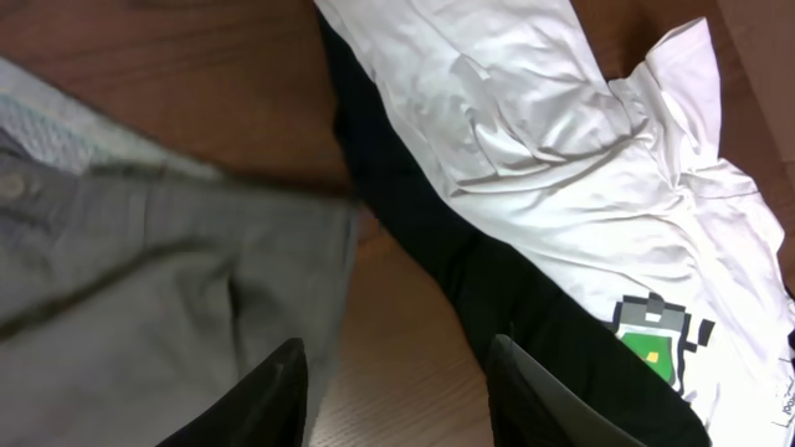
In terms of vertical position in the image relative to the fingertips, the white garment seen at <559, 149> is further up.
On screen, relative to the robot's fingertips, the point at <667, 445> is lower.
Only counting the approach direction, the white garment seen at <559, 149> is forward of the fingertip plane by 0.266m.
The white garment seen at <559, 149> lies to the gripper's right.
